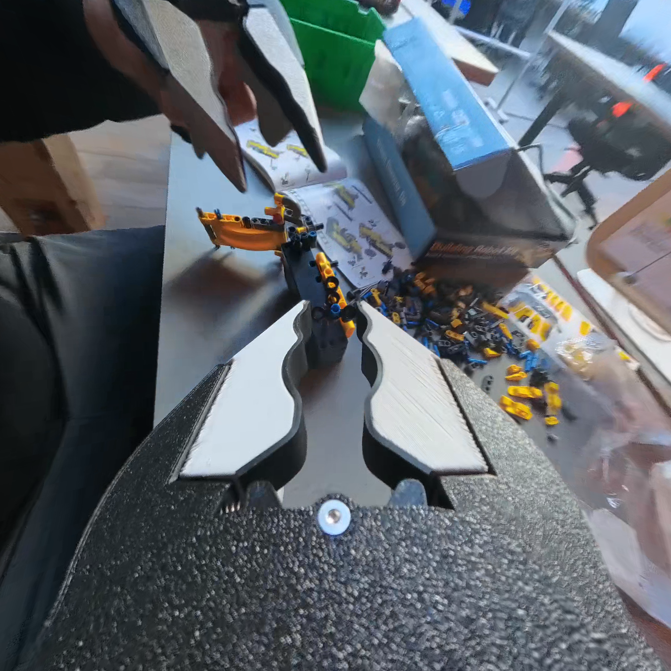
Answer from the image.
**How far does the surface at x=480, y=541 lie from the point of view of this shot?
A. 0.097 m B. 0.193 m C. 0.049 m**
C

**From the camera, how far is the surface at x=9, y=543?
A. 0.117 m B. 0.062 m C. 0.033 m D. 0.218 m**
D

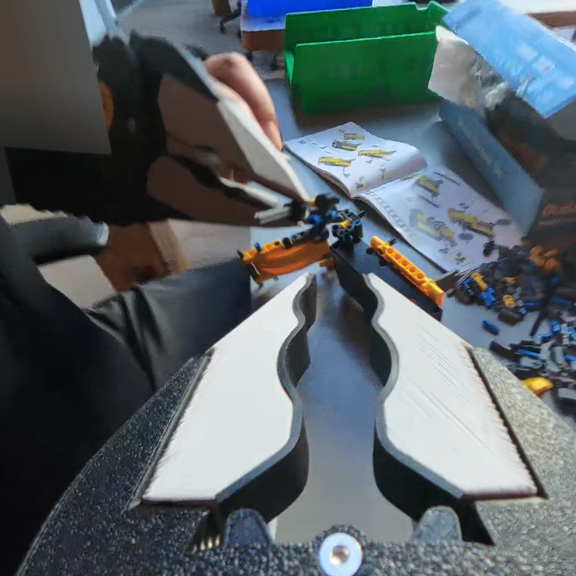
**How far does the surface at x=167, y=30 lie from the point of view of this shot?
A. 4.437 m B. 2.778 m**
A

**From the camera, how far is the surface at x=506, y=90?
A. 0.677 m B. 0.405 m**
B

